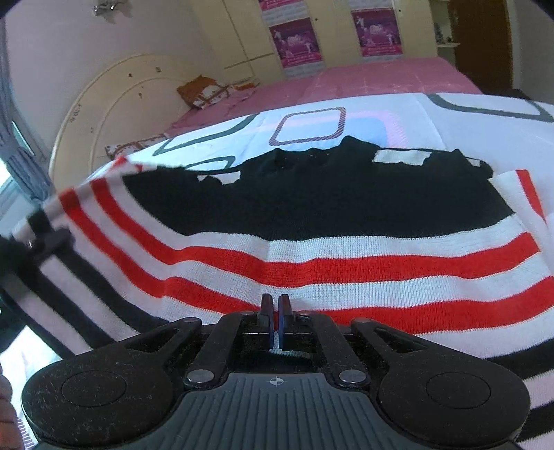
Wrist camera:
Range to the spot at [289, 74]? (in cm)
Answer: 204.2 centimeters.
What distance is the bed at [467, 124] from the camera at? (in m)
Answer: 0.244 meters.
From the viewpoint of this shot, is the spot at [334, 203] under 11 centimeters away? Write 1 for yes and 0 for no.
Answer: 0
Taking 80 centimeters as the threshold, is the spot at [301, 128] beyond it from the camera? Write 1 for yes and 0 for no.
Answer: 0
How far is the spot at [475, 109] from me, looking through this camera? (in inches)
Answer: 10.4 inches.
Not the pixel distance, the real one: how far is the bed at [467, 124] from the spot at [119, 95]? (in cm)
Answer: 159.1 centimeters.
